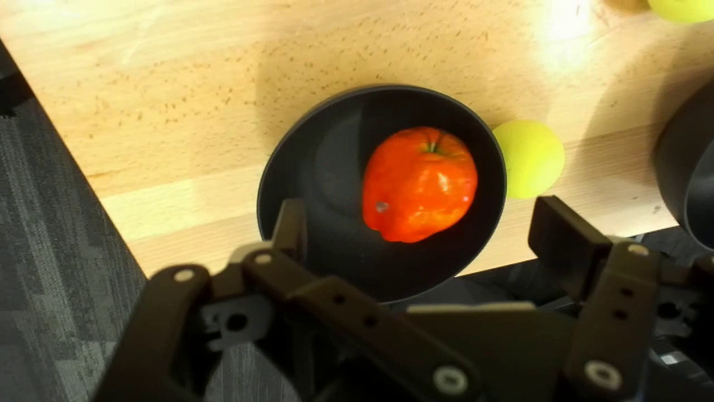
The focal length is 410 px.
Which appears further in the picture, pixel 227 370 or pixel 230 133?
pixel 227 370

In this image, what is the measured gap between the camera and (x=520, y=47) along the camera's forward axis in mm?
298

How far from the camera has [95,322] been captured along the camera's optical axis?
1.449 metres

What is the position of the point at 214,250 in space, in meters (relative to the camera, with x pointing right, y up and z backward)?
(-0.124, -0.041, -0.353)

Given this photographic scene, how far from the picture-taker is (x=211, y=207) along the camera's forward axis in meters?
0.332

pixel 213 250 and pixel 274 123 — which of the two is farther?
pixel 213 250

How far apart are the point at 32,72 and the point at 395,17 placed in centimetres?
24.0

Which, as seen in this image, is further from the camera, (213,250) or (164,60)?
(213,250)

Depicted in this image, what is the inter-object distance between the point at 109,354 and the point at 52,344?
0.618 ft

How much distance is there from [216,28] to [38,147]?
1.155m

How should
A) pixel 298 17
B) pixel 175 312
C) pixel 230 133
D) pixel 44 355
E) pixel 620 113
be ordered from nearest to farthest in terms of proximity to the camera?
1. pixel 175 312
2. pixel 298 17
3. pixel 230 133
4. pixel 620 113
5. pixel 44 355

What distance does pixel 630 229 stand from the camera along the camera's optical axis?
40.7cm

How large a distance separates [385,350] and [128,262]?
149.4 centimetres

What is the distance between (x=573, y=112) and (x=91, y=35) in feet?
1.154

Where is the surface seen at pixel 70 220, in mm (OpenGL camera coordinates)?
(-871, -54, -1241)

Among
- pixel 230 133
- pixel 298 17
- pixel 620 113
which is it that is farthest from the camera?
pixel 620 113

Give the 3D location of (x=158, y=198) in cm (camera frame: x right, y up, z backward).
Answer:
(-15.7, 0.4, -32.2)

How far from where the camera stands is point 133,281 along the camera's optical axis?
1388 millimetres

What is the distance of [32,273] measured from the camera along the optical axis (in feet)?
4.322

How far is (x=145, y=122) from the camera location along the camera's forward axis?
29.1cm

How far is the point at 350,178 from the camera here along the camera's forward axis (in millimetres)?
331

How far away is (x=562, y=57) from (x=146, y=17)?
29.0 centimetres

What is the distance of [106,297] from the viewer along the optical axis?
1401 millimetres
